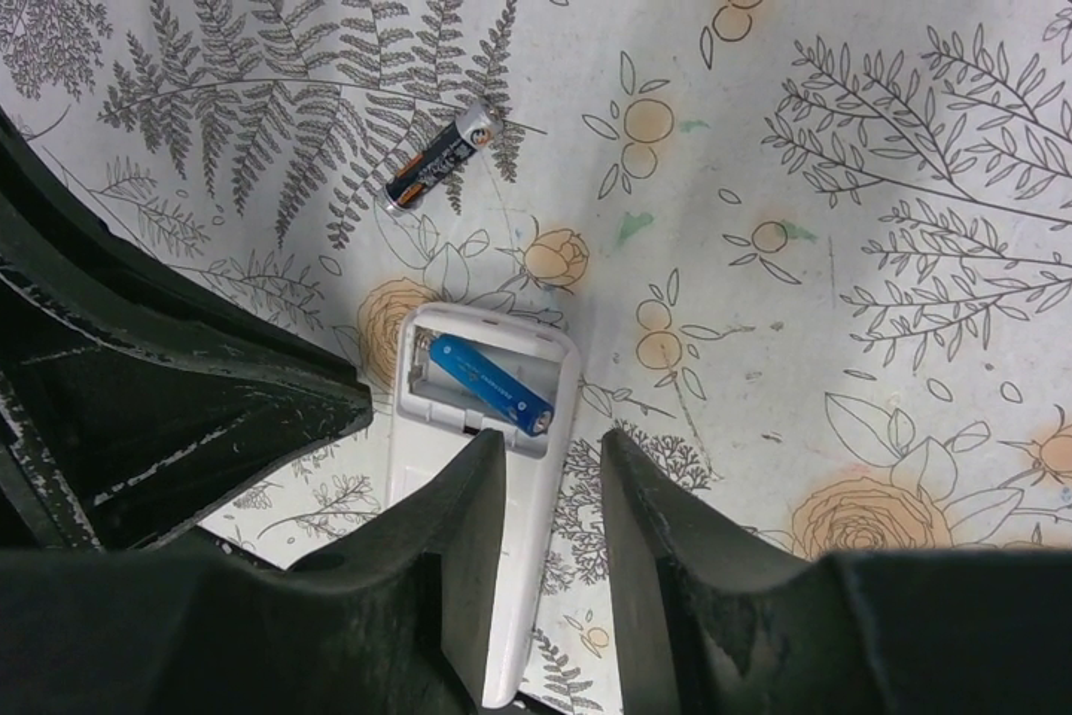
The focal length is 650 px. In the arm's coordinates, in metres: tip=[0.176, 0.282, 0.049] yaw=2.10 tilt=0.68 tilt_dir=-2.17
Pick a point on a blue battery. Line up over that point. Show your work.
Blue battery: pixel (508, 395)
Where the gripper would land: (603, 388)
Error right in the image ≈ -0.020 m
Error up in the image ≈ 0.003 m
Image right, in the arm's axes = (cos(yaw), sin(yaw)) = (cos(2.10), sin(2.10)) = (-0.505, 0.863)
Image up, in the arm's axes = (-sin(yaw), cos(yaw)) = (-0.863, -0.505)
Move = error right · image right + error up · image up = -0.020 · (-0.505, 0.863) + 0.003 · (-0.863, -0.505) = (0.008, -0.019) m
Target = tip + move = (0.176, 0.282) + (0.008, -0.019) = (0.184, 0.263) m
Length of the move = √(0.008² + (-0.019)²) = 0.021 m
Lined up before moving (within 0.02 m)? 0.021 ≥ 0.02, so no
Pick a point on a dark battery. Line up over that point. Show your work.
Dark battery: pixel (468, 134)
Where the gripper would land: (603, 388)
Error right in the image ≈ -0.035 m
Error up in the image ≈ 0.071 m
Image right, in the arm's axes = (cos(yaw), sin(yaw)) = (cos(2.10), sin(2.10)) = (-0.505, 0.863)
Image up, in the arm's axes = (-sin(yaw), cos(yaw)) = (-0.863, -0.505)
Move = error right · image right + error up · image up = -0.035 · (-0.505, 0.863) + 0.071 · (-0.863, -0.505) = (-0.044, -0.066) m
Target = tip + move = (0.176, 0.282) + (-0.044, -0.066) = (0.132, 0.216) m
Length of the move = √((-0.044)² + (-0.066)²) = 0.079 m
Lined up before moving (within 0.02 m)? 0.079 ≥ 0.02, so no
